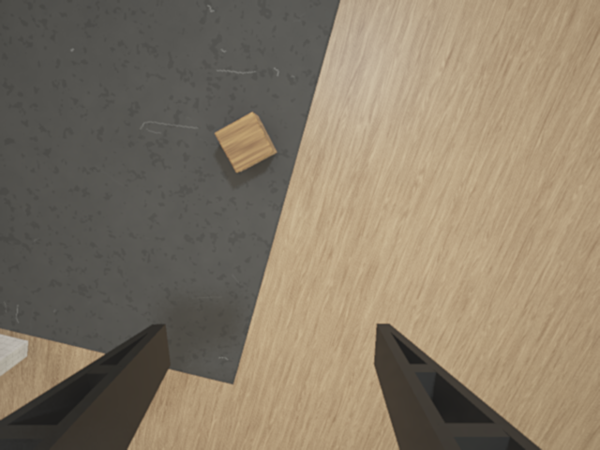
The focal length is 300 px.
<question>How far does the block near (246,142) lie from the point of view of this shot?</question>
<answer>21.1 centimeters</answer>
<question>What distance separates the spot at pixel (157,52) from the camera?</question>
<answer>22.6 centimeters</answer>
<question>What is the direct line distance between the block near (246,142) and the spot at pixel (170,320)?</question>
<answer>18.0 centimeters</answer>
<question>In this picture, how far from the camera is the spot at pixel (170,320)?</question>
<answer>27.9 centimeters</answer>
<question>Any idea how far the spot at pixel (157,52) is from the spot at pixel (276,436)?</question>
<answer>142.7 centimeters</answer>
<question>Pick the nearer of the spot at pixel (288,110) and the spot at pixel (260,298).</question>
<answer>the spot at pixel (288,110)</answer>
